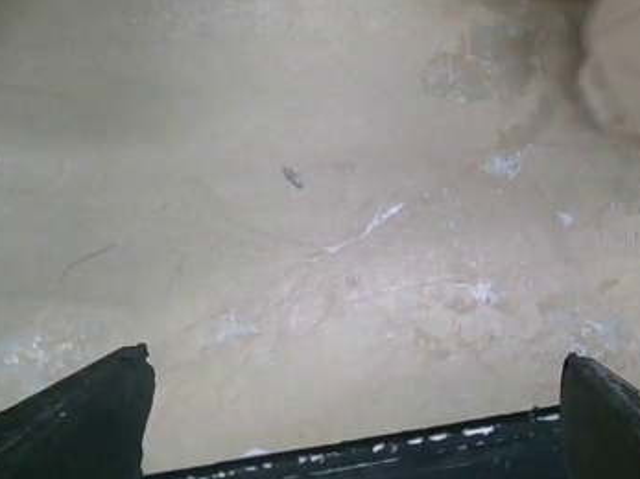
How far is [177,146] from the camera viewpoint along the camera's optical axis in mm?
367

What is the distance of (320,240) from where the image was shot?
0.390 metres

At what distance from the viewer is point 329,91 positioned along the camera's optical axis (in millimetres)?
376

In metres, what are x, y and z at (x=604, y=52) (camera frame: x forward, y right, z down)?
(0.330, 0.122, -0.080)

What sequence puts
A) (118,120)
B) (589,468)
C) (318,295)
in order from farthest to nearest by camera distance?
1. (318,295)
2. (118,120)
3. (589,468)

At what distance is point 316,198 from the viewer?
38.5cm

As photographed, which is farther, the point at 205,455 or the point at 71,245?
the point at 205,455

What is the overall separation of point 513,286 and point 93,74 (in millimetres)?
233

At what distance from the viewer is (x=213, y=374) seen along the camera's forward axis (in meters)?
0.393

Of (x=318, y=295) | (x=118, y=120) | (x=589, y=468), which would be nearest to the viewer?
(x=589, y=468)

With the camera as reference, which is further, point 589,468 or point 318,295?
point 318,295

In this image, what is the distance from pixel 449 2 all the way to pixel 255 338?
18.9 cm

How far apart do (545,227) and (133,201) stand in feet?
0.688

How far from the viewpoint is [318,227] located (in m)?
0.389

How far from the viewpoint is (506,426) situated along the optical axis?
0.433m

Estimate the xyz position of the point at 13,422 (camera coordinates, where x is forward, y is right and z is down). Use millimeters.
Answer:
(107, -40, 24)

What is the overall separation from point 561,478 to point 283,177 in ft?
0.782

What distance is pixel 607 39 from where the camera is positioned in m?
0.324

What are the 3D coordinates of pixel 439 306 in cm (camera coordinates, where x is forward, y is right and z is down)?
(41.1, 6.3, 3.5)

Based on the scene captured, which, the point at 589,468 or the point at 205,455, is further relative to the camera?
the point at 205,455

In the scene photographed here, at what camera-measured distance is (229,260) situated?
383mm

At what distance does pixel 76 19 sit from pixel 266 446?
0.221 m

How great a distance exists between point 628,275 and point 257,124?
22.4 cm
